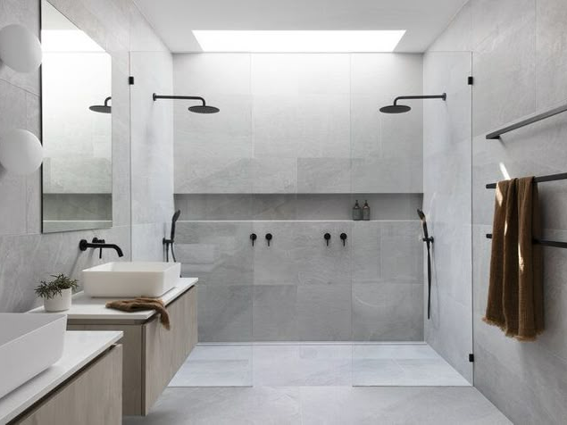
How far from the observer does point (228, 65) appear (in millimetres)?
3425

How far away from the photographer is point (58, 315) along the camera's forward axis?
56.5 inches

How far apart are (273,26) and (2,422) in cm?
340

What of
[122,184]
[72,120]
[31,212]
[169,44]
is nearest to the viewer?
[31,212]

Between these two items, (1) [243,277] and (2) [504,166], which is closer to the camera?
(2) [504,166]

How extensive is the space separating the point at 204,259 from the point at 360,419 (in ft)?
4.78

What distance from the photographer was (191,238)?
3.37 metres

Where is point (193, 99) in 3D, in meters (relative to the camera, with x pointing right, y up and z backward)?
(-0.63, 0.79, -3.36)

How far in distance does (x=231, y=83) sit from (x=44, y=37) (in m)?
1.37

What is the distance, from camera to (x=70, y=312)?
216 cm

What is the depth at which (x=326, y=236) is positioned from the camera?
3410 mm

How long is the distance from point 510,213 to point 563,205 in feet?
0.99

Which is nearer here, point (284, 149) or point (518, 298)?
point (518, 298)

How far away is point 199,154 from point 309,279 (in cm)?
116

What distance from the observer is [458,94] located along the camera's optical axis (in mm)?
3358

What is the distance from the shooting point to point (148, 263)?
302cm

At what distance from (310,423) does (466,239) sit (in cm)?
162

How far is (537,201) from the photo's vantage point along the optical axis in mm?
2380

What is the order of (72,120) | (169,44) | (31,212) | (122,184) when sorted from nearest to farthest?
(31,212) < (72,120) < (122,184) < (169,44)

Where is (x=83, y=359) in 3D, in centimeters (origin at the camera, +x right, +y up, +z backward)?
(-60, -44, -146)

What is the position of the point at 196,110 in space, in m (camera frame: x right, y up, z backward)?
(-0.61, 0.71, -3.36)

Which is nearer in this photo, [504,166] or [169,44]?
[504,166]

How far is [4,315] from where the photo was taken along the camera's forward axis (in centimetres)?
148
